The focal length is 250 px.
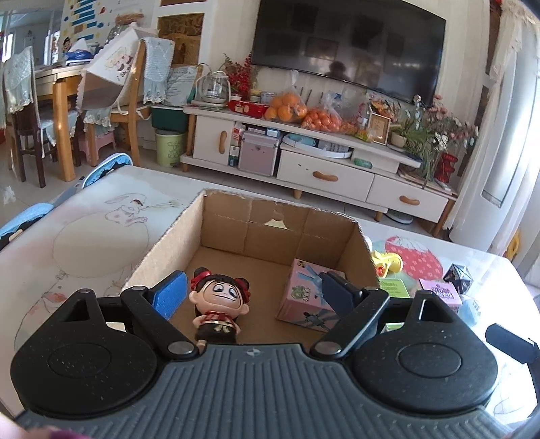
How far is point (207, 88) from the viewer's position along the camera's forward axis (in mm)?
1304

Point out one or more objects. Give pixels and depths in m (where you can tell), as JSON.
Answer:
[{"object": "printed tablecloth", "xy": [84, 236], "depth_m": 0.320}, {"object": "pink carton", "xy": [304, 297], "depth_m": 0.239}, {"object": "TV cabinet", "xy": [324, 172], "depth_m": 1.277}, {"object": "big-headed doll", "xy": [218, 301]}, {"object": "yellow toy", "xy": [388, 262]}, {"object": "open cardboard box", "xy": [280, 207], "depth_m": 0.299}]

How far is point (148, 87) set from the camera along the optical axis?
1176mm

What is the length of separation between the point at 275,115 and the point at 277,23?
619 millimetres

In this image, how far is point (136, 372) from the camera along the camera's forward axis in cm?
5.0

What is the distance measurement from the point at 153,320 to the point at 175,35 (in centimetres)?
192.7

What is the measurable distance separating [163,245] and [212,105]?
1.306 metres

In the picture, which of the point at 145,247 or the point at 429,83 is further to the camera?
the point at 429,83

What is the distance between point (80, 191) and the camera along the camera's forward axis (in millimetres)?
430

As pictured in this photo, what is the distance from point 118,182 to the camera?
1.570 feet

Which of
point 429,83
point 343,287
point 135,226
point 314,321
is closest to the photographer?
point 343,287

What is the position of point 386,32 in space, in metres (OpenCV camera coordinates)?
(0.738, -1.114, 0.970)

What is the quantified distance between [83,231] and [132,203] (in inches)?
4.35

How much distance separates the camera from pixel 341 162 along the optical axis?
123.9 centimetres

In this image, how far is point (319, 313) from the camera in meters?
0.236

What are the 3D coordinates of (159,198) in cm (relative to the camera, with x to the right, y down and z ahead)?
(-18.2, -5.4, 44.1)

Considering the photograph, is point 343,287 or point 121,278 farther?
point 121,278

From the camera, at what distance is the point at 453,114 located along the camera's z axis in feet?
3.848
